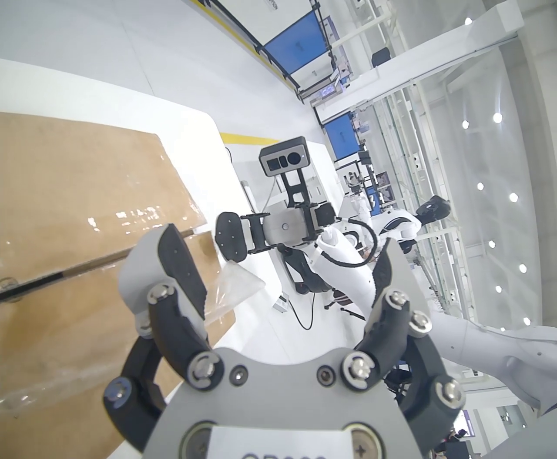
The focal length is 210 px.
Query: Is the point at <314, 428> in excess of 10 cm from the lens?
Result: no
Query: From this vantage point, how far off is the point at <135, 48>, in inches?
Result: roughly 46.6 in
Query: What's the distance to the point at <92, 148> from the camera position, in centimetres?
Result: roughly 16.5 cm
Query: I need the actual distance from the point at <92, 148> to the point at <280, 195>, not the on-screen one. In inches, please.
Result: roughly 60.9 in
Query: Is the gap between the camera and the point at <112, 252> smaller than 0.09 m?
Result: no
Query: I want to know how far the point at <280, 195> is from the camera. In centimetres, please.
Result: roughly 169.3 cm
